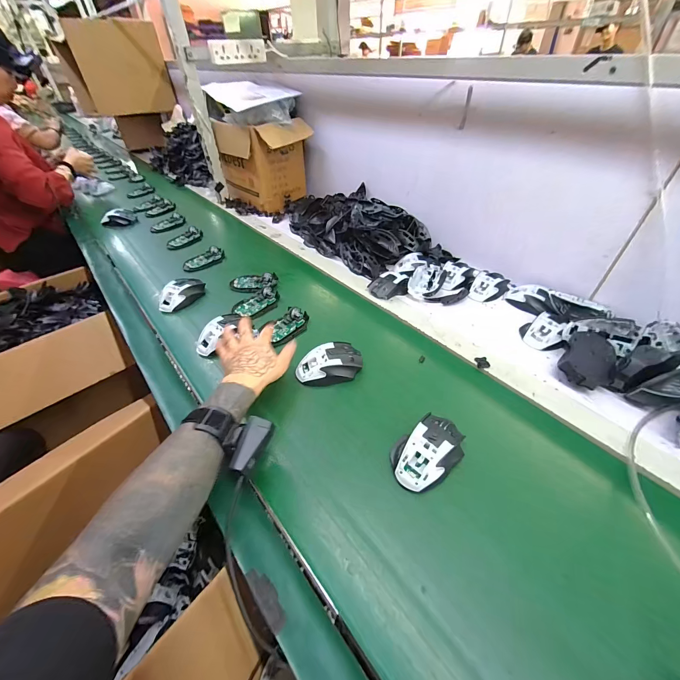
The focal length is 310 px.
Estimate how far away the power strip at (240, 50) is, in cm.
93.4
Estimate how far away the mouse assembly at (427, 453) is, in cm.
43.2
